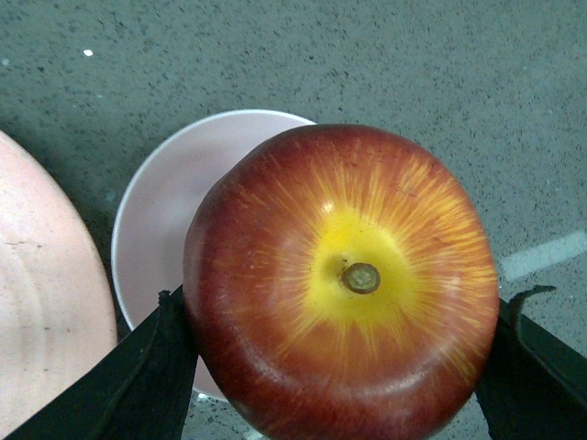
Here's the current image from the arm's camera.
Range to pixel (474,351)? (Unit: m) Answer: 0.074 m
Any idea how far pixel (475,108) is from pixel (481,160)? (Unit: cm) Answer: 3.9 cm
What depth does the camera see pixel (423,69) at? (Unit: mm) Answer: 252 mm
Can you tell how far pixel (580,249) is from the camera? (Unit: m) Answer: 0.276 m
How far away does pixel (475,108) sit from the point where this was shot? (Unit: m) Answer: 0.262 m
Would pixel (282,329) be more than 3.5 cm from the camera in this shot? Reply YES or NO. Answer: YES
